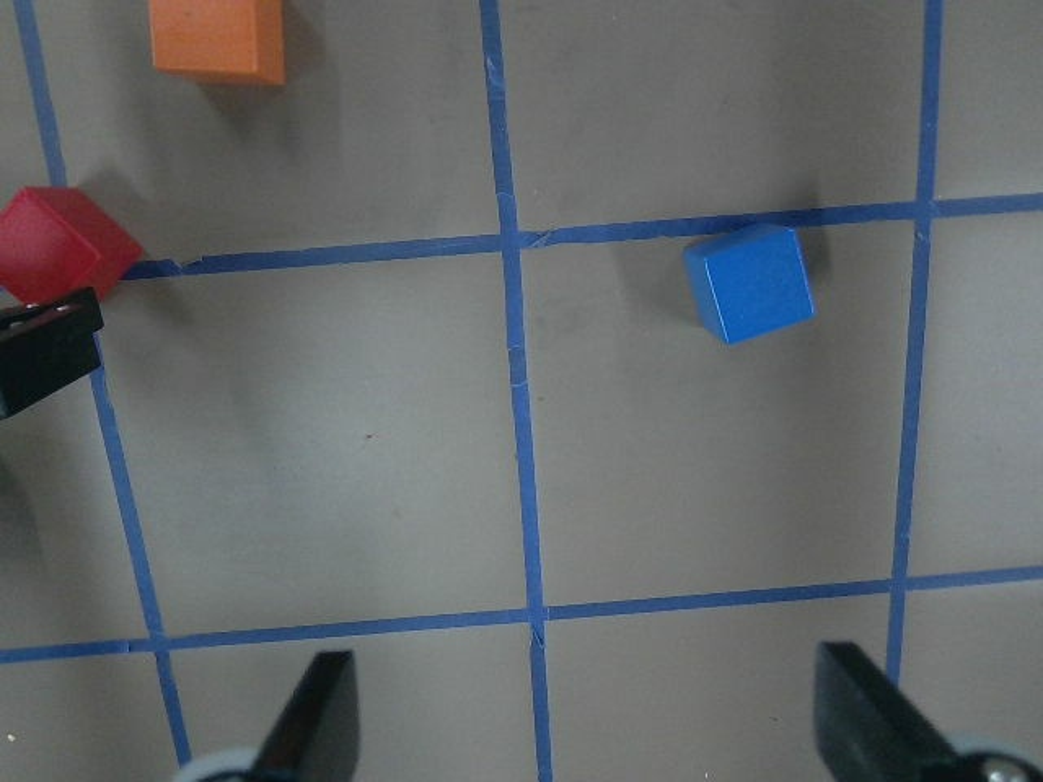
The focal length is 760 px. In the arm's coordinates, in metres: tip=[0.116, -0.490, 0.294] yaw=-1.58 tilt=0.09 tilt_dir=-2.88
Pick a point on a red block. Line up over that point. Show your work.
Red block: at (62, 245)
Spot straight below the gripper: (533, 390)
Error right in the image ≈ -0.235 m
Error up in the image ≈ 0.093 m
Image right, in the arm's axes = (cos(yaw), sin(yaw)) = (cos(-1.58), sin(-1.58)) = (-0.009, -1.000)
Image up, in the arm's axes = (-sin(yaw), cos(yaw)) = (1.000, -0.009)
Move = error right * image right + error up * image up = -0.235 * (-0.009, -1.000) + 0.093 * (1.000, -0.009) = (0.095, 0.234) m
Goal = tip + move = (0.116, -0.490) + (0.095, 0.234) = (0.211, -0.256) m
Distance to move = sqrt(0.095^2 + 0.234^2) = 0.253 m
Already lined up (within 0.02 m)? 0.253 >= 0.02, so no
